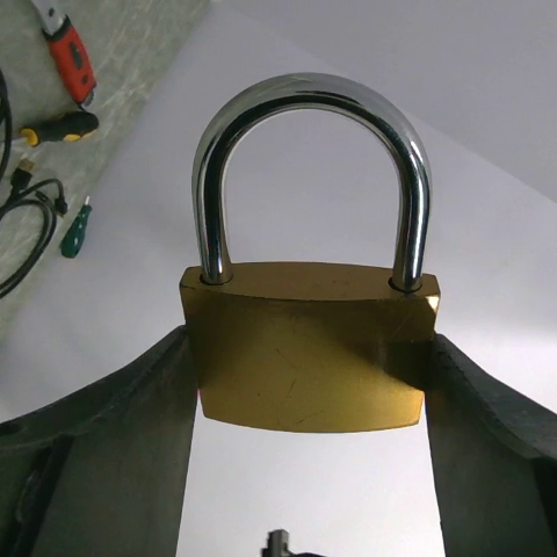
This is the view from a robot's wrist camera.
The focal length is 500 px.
I'm wondering whether the brass padlock is less wide than 80 millimetres. Return a boolean.
True

Estimate the distance between the camera and the silver shackle. Use millimetres.
103 millimetres.

Could you estimate how far the brass padlock is from the camera, in millimetres?
127 millimetres.

